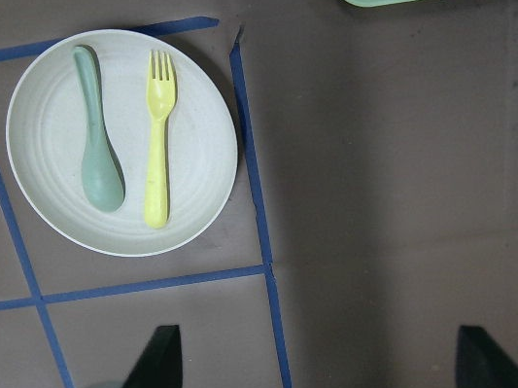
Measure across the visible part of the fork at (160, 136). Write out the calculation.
Physical size: about 16.3 cm
Endpoints: (158, 228), (162, 52)
Size in the image = sqrt((162 - 158)^2 + (228 - 52)^2) = 176 px
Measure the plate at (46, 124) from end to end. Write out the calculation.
Physical size: about 20.2 cm
Endpoints: (15, 89), (228, 196)
Size in the image = sqrt((228 - 15)^2 + (196 - 89)^2) = 238 px
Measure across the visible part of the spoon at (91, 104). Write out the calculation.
Physical size: about 15.1 cm
Endpoints: (83, 46), (107, 211)
Size in the image = sqrt((107 - 83)^2 + (211 - 46)^2) = 167 px
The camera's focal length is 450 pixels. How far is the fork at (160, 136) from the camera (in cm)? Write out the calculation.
Depth = focal length * physical size / size in the image = 450 * 16.3 / 176 = 41.7 cm
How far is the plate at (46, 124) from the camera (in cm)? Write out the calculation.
Depth = focal length * physical size / size in the image = 450 * 20.2 / 238 = 38.2 cm
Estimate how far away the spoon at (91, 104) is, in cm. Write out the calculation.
Depth = focal length * physical size / size in the image = 450 * 15.1 / 167 = 40.7 cm
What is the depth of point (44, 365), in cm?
50.3
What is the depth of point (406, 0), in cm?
38.0
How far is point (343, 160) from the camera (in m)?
0.434
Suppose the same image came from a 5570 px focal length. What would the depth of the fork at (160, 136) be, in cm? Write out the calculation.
Depth = focal length * physical size / size in the image = 5570 * 16.3 / 176 = 515.9 cm
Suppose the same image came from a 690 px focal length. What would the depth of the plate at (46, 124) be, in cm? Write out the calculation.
Depth = focal length * physical size / size in the image = 690 * 20.2 / 238 = 58.6 cm
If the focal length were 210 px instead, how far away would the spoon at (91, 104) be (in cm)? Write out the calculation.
Depth = focal length * physical size / size in the image = 210 * 15.1 / 167 = 19.0 cm
